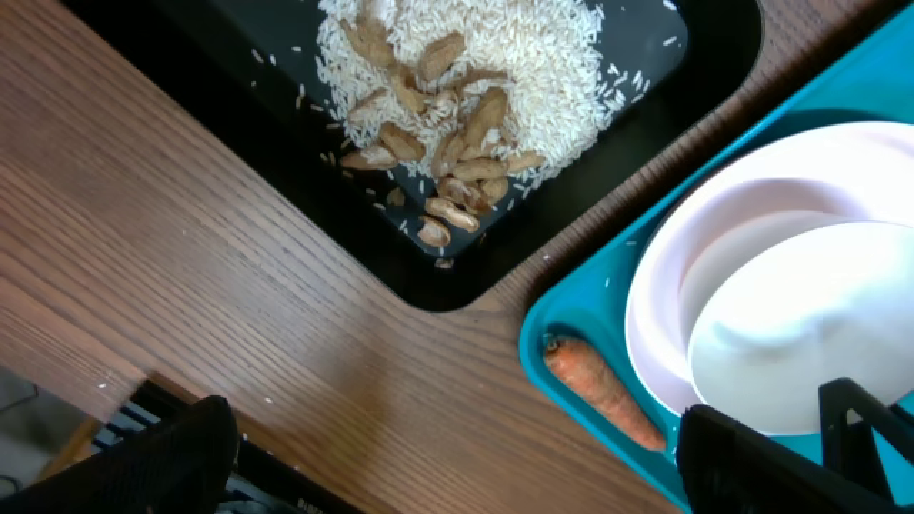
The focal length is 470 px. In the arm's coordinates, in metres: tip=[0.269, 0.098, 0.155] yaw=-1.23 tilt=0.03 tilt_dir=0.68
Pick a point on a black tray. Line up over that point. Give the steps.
Black tray: at (259, 130)
Where the gripper would land: (460, 199)
Gap right in the image ≈ -0.094 m
Gap up in the image ≈ 0.034 m
Image right, in the arm's axes = (cos(yaw), sin(yaw)) = (cos(-1.23), sin(-1.23)) = (0.334, -0.942)
Image up, in the arm's axes = (-sin(yaw), cos(yaw)) = (0.942, 0.334)
Move = gap right × image right + gap up × image up = -0.094 × (0.334, -0.942) + 0.034 × (0.942, 0.334) = (0.001, 0.100) m
Target = tip + move = (0.269, 0.098) + (0.001, 0.100) = (0.270, 0.198) m
Distance to move = √(0.001² + 0.100²) = 0.100 m
Lined up before the move (within 0.02 m)? 0.100 ≥ 0.02, so no
